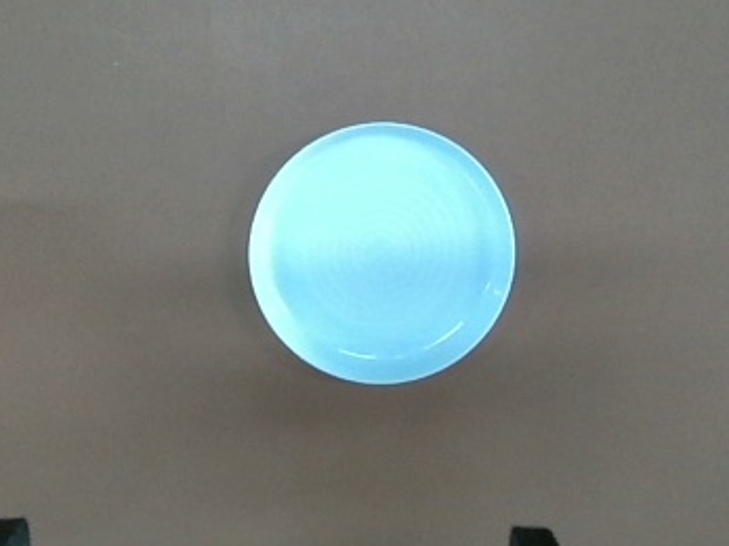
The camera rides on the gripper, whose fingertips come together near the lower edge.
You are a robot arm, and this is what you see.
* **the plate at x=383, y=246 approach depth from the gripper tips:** 16.6 in
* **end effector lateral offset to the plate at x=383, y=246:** Right by 2.1 in
